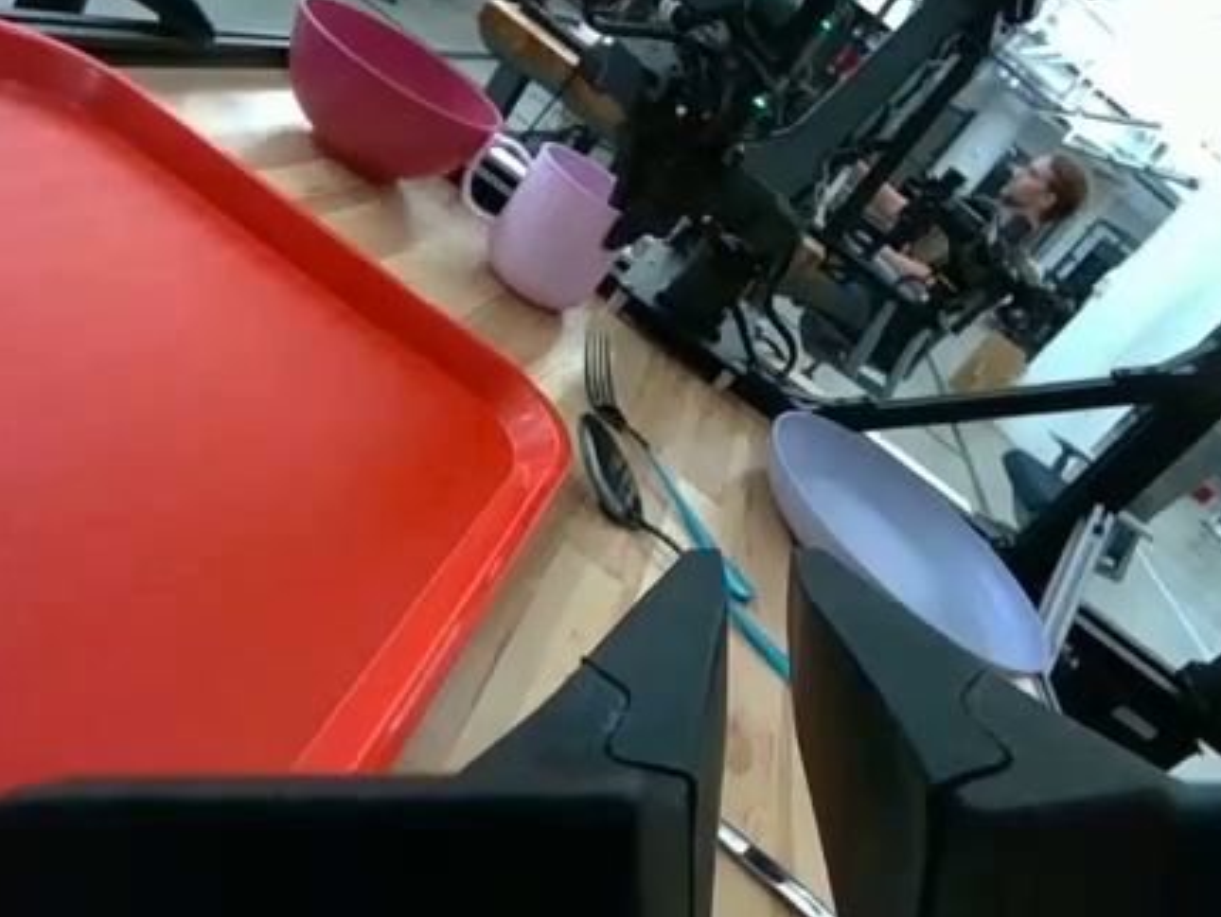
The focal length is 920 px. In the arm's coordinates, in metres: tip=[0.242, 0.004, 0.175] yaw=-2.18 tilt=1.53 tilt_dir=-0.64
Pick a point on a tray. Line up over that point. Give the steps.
Tray: pixel (168, 472)
Where the gripper would land: below the picture
Error right in the picture ≈ -0.112 m
Error up in the picture ≈ 0.195 m
Picture right, in the arm's axes = (cos(yaw), sin(yaw)) = (cos(-2.18), sin(-2.18)) = (-0.572, -0.820)
Picture up, in the arm's axes = (-sin(yaw), cos(yaw)) = (0.820, -0.572)
Move = error right × picture right + error up × picture up = -0.112 × (-0.572, -0.820) + 0.195 × (0.820, -0.572) = (0.224, -0.020) m
New position = tip + move = (0.242, 0.004) + (0.224, -0.020) = (0.466, -0.016) m
Length of the move = √(0.224² + (-0.020)²) = 0.225 m
Lined up already (within 0.02 m)? 0.225 ≥ 0.02, so no
